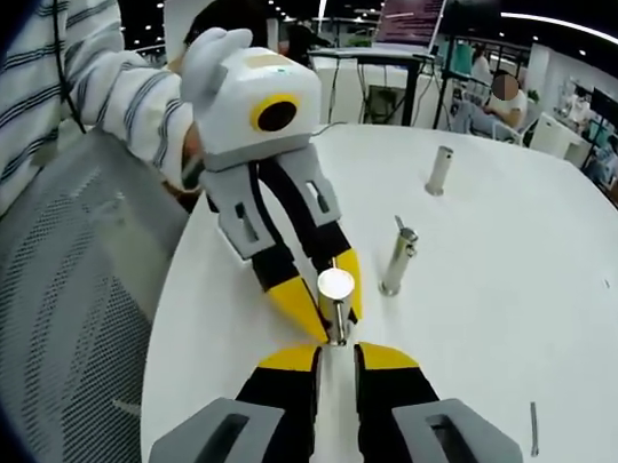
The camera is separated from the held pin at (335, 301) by 0.117 m.
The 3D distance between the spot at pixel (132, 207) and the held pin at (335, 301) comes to 0.232 m.
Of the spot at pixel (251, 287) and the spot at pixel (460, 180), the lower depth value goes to the spot at pixel (251, 287).
